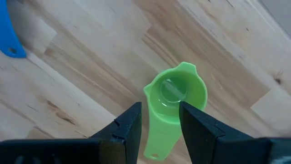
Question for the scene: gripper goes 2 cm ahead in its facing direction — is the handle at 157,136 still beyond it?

Yes.

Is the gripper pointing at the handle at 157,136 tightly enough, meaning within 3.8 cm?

No.

